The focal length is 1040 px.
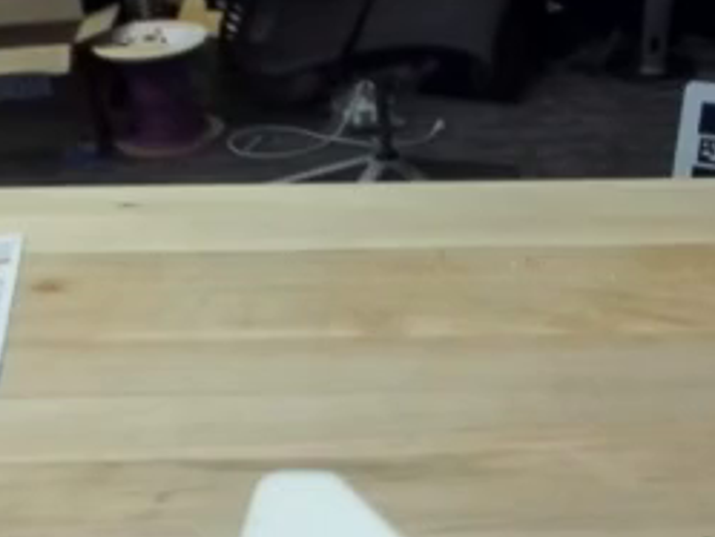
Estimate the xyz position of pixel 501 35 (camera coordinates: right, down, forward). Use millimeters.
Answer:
(304, -486, 2201)

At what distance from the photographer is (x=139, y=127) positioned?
2936mm

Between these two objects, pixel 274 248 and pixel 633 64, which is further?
pixel 633 64

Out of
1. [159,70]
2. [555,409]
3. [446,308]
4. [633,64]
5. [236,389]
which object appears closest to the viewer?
[555,409]

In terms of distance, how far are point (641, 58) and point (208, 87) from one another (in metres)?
1.306

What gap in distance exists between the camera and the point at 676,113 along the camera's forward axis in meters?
2.867

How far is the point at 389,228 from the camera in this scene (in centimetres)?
62.9

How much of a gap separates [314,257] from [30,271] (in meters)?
0.157

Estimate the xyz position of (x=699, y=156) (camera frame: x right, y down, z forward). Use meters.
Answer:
(0.563, -0.187, 1.675)

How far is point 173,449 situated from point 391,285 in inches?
6.24

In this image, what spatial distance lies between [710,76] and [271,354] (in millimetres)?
2869

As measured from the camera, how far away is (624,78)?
309.1 centimetres

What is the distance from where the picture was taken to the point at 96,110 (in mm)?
3009

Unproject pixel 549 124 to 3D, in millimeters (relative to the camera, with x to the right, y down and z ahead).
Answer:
(524, -391, 2821)

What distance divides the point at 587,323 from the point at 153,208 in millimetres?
294

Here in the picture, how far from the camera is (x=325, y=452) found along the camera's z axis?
0.455m

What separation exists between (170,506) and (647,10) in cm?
308.5

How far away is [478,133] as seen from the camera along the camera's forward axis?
2.810 meters

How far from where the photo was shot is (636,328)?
0.514 metres

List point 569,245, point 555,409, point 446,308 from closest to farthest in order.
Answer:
point 555,409 < point 446,308 < point 569,245

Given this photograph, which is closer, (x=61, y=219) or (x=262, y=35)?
(x=61, y=219)

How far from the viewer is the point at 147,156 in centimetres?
285.2

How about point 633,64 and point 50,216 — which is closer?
point 50,216
